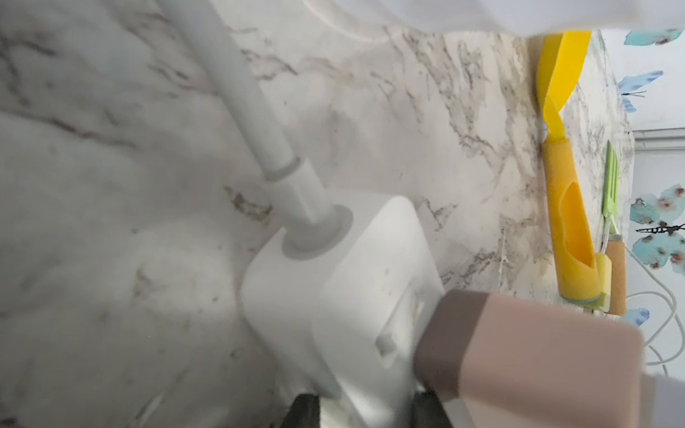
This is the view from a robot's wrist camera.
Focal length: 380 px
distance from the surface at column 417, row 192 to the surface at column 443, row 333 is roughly 2.3 inches
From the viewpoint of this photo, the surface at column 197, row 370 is 3.3 inches away.
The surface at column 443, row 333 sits 3.7 inches from the camera.
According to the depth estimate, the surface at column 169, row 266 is 3.0 inches from the camera.
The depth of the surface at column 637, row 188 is 27.5 inches.
